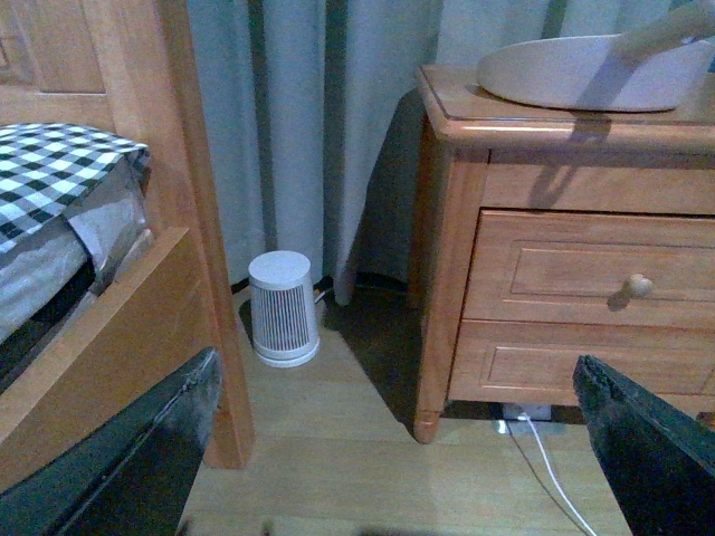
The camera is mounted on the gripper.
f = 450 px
**Question:** how should u move the fingers to reach the handle near <634, 45> (side, height, depth)
Use millimetres. Answer in JSON. Count left and up and forward as positive.
**Answer:** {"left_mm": -241, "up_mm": 50, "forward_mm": 368}

**Question:** Along the gripper's forward direction, how far do the fingertips have left to the black-and-white checked cloth near <56, 162>, in millimetres? Answer in JSON.
**Answer:** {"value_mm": 231}

**Question:** From the jaws, how far left or right is the black-and-white checked cloth near <56, 162>, in millimetres? Answer in JSON. Count left as positive.
**Answer:** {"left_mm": 220}

